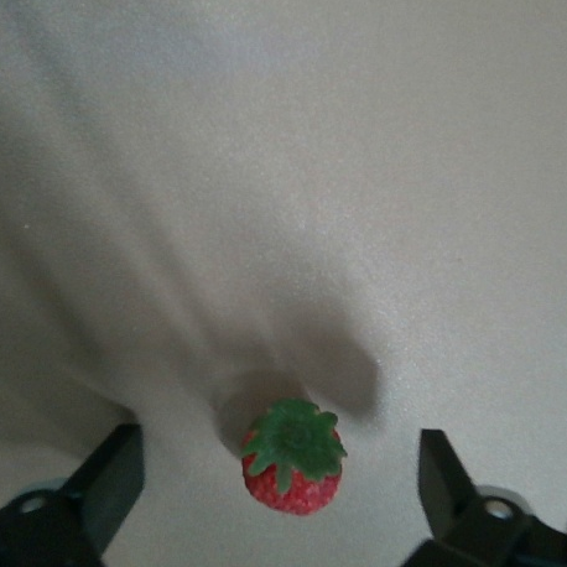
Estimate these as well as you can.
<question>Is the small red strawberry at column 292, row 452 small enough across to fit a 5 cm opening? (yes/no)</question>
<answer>yes</answer>
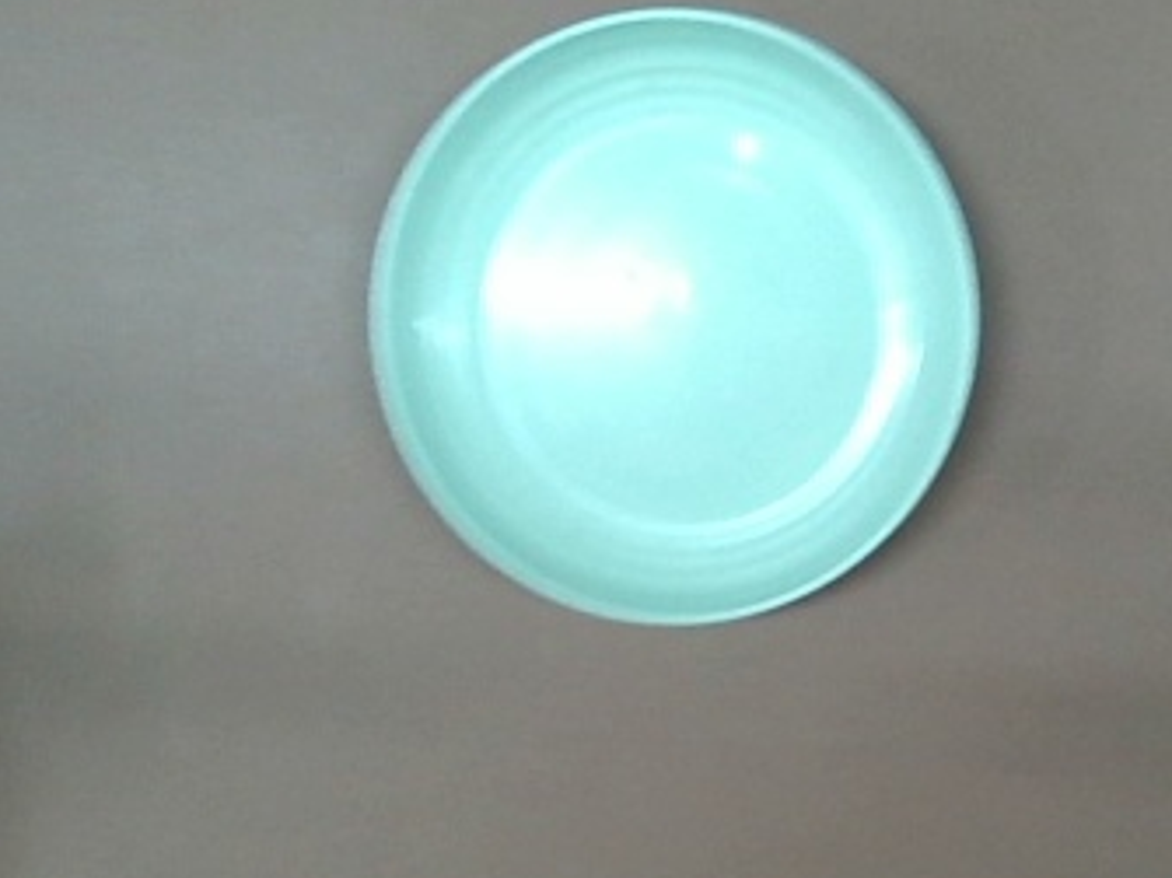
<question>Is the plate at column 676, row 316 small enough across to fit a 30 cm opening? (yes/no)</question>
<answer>yes</answer>
